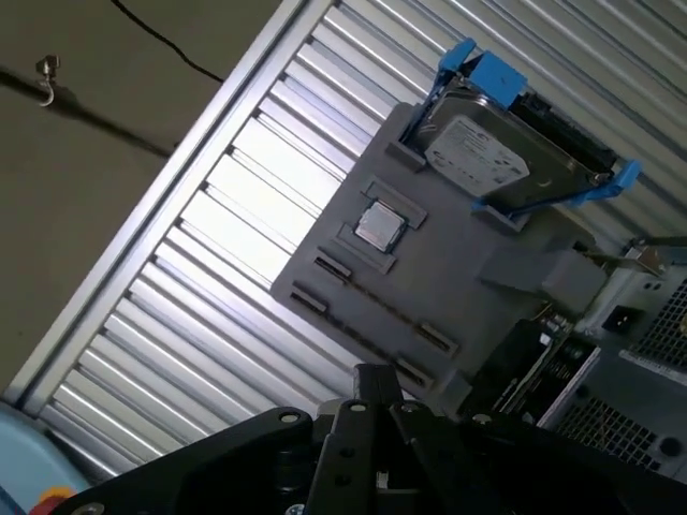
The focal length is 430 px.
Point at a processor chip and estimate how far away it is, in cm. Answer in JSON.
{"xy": [380, 225], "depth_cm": 35.7}
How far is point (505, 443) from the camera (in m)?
0.10
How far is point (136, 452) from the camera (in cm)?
38.2
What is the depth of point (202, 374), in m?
0.38
